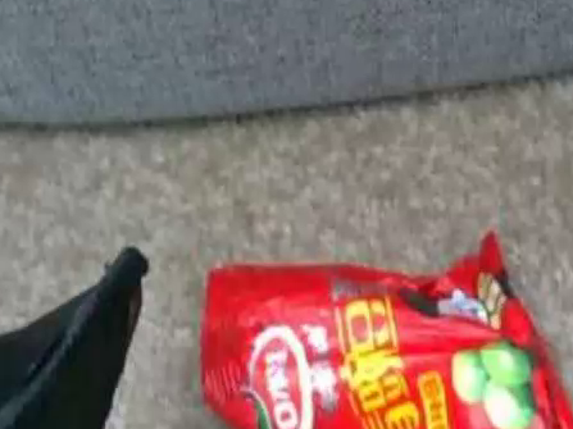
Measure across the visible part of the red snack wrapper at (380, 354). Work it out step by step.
Actual span ≈ 7.5 cm
Endpoints: (200, 345), (554, 364)
Span in pixels = √((554 − 200)² + (364 − 345)²) = 355 px
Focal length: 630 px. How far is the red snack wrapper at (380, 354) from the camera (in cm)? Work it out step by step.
Depth = focal length × actual span / span in pixels = 630 × 7.5 / 355 = 13.3 cm
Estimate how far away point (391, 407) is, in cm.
12.6
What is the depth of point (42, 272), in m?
0.166
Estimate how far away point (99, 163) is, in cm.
18.1
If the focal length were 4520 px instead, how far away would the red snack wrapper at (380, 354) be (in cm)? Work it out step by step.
Depth = focal length × actual span / span in pixels = 4520 × 7.5 / 355 = 95.5 cm
